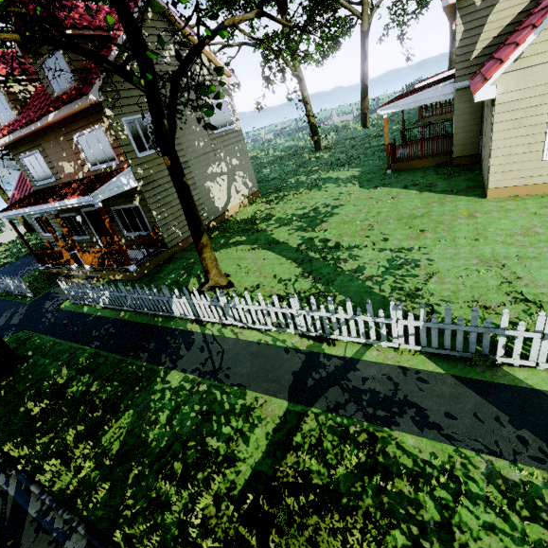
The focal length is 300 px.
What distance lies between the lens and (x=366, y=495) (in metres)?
3.86

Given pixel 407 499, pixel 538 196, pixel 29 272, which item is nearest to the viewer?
pixel 407 499

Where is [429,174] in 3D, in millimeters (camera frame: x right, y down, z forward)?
(7239, -4618, 14094)

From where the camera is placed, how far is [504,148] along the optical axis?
9.28m

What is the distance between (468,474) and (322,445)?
1882mm

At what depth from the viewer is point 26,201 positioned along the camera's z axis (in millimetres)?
14124

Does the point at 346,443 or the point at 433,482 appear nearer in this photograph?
the point at 433,482

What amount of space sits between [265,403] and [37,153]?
51.8 ft

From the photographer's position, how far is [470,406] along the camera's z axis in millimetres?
4448

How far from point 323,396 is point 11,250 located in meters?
28.2

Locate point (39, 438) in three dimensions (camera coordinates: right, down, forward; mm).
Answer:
(-4829, 3396, 6242)

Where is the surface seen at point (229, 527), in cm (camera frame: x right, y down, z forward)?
(-59, 337, 399)

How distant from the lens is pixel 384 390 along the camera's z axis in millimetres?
5052

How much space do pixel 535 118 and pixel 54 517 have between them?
14258 mm

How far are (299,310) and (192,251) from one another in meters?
8.28

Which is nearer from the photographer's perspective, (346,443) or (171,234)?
(346,443)

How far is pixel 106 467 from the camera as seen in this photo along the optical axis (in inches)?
208

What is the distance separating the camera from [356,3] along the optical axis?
28.8m

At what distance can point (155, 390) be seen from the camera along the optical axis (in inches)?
256

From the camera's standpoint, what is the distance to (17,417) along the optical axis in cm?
695

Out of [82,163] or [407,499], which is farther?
[82,163]

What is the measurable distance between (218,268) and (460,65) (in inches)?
509

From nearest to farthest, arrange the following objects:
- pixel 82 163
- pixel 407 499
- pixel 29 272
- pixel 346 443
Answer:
pixel 407 499 → pixel 346 443 → pixel 82 163 → pixel 29 272
